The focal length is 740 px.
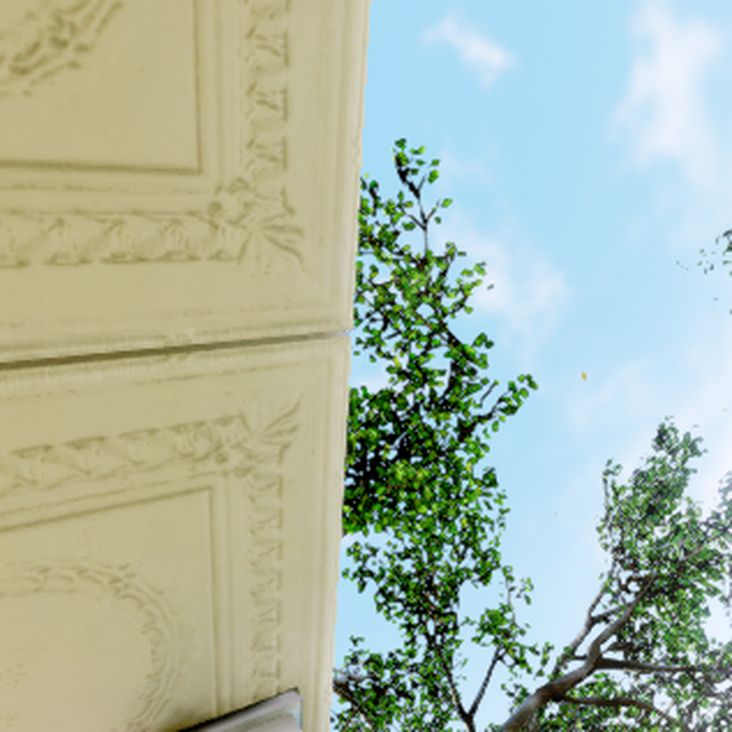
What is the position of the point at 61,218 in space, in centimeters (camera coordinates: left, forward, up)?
(33, 92, 16)

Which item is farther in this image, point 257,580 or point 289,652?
point 289,652

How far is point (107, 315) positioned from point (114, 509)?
278mm

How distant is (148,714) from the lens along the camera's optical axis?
1237mm

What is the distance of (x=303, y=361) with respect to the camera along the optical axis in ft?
3.70

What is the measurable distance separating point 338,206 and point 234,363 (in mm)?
261

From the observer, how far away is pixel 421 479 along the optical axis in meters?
7.91

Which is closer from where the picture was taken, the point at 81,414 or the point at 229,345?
the point at 81,414

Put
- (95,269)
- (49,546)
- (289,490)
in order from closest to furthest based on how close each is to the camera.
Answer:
(95,269), (49,546), (289,490)

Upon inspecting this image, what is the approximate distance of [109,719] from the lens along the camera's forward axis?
121 centimetres

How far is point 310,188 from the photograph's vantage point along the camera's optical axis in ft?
3.40

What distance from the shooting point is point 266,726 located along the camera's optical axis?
1315mm

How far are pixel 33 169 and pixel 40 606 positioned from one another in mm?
579

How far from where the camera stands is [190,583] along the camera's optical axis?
3.87ft

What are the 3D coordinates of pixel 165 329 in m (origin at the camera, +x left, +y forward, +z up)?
(0.25, 1.02, 0.04)

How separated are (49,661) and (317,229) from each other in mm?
721

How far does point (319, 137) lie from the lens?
3.34 feet

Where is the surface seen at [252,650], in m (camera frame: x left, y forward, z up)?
(0.18, 1.29, -0.49)

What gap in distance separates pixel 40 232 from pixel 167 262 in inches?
5.4

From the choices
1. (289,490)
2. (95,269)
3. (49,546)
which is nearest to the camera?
(95,269)

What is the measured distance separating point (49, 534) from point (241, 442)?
27 cm

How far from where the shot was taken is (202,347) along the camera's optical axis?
3.49ft

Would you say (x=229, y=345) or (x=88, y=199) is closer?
(x=88, y=199)
